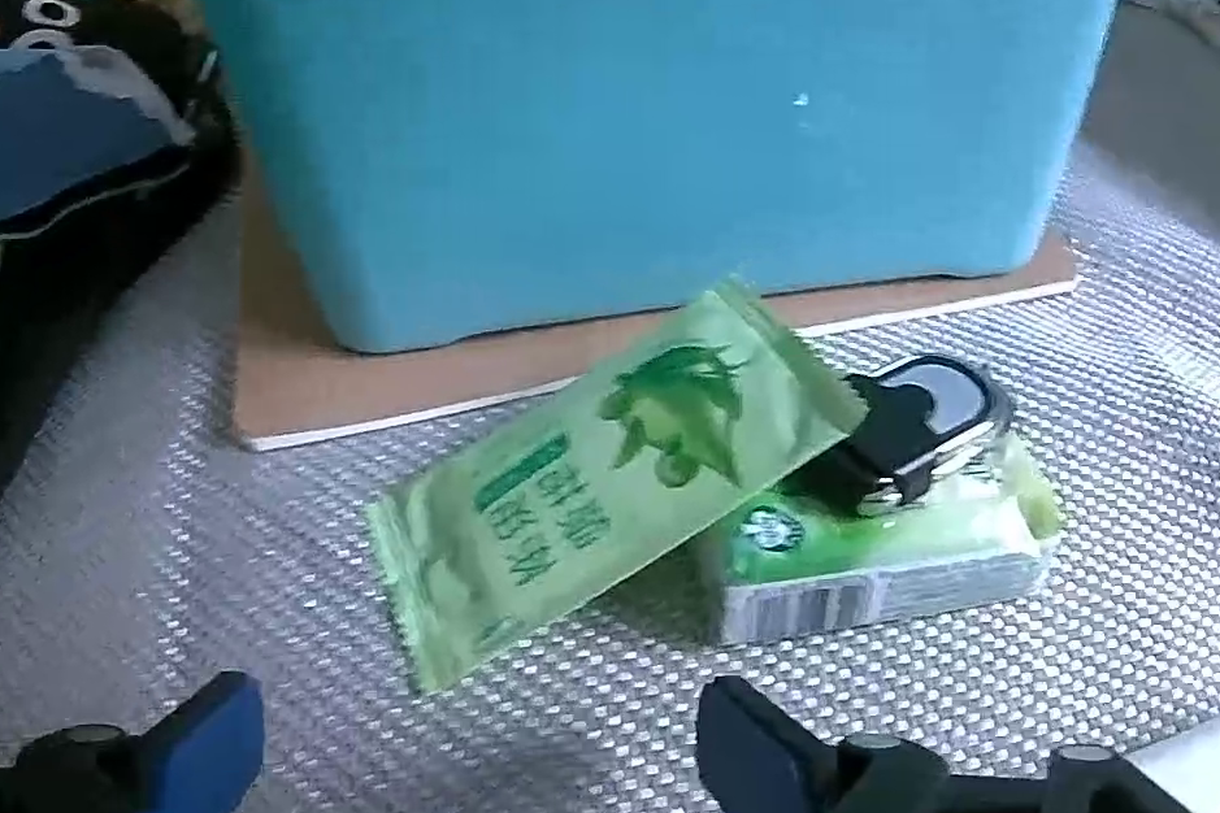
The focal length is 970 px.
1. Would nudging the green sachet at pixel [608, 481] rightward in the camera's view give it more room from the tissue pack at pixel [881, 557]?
No.
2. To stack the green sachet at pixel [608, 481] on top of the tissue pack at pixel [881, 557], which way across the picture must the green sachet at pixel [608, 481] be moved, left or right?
Right.
